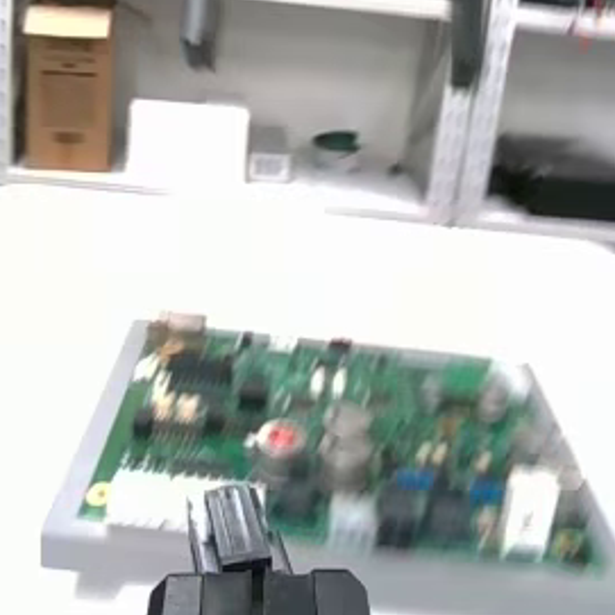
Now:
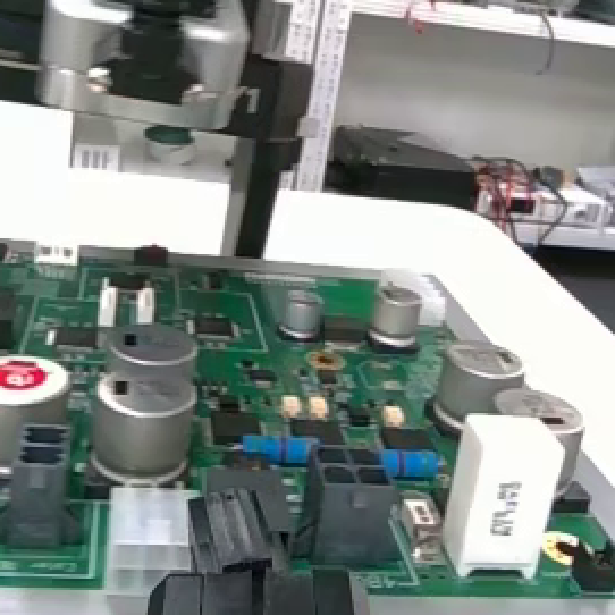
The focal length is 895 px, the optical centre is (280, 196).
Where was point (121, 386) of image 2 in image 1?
[328, 443]
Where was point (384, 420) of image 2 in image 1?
[478, 463]
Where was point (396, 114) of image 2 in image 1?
[557, 121]
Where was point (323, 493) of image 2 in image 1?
[434, 506]
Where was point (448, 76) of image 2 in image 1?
[612, 82]
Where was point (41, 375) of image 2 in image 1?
[287, 435]
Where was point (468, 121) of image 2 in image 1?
out of view
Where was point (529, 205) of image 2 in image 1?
out of view
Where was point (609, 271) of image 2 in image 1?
out of view
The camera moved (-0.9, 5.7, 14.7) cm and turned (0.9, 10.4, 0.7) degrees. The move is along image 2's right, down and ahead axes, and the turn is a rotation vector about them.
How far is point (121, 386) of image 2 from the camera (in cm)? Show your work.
Same point in image 1: (328, 443)
Lens distortion: small
Without the rotation = (328, 443) rotated by (-0.9, -10.4, -0.7) degrees = (168, 460)
Shift in y = 460 − 386 = 74 px
Pixels from centre = 460 − 196 = 264 px
Depth = (focal length × move down − pixels from centre × move ahead) ÷ shift = (895 × 5.7 − 264 × 14.7) ÷ 74 = (5101.5 − 3880.8) ÷ 74 = 1220.7 ÷ 74 = 16.5 cm
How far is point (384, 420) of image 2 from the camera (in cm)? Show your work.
Same point in image 1: (478, 463)
Lens distortion: small
Without the rotation = (478, 463) rotated by (-0.9, -10.4, -0.7) degrees = (316, 471)
Shift in x = 316 − 384 = -68 px
Pixels from centre = 316 − 280 = 36 px
Depth = (focal length × move right − pixels from centre × move ahead) ÷ shift = (895 × (-0.9) − 36 × 14.7) ÷ (-68) = (-805.5 − 529.2) ÷ (-68) = -1334.7 ÷ (-68) = 19.6 cm
